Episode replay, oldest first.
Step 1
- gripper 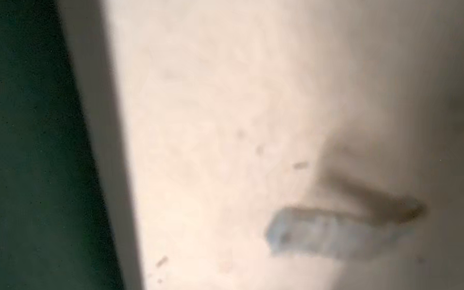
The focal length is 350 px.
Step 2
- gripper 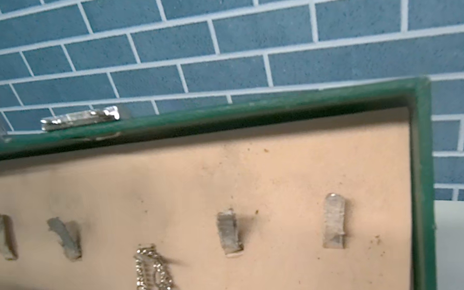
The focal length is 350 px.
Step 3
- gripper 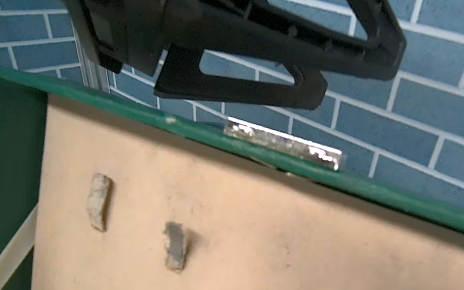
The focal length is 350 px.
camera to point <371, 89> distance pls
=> 0.388m
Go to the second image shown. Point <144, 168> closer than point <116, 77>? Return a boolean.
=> true
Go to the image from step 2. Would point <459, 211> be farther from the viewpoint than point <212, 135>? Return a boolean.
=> true
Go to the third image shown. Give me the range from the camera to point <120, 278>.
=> 0.144m
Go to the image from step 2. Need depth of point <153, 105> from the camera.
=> 0.549m
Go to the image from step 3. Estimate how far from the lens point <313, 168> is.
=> 0.086m
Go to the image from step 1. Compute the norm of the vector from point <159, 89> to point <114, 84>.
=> 0.006m
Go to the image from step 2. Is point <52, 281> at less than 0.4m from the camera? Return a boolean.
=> true
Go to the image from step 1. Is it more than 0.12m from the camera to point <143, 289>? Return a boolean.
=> false
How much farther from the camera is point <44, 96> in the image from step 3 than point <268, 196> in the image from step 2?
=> 0.033m
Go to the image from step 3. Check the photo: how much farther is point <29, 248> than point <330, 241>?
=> 0.065m
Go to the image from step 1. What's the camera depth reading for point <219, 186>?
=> 0.051m
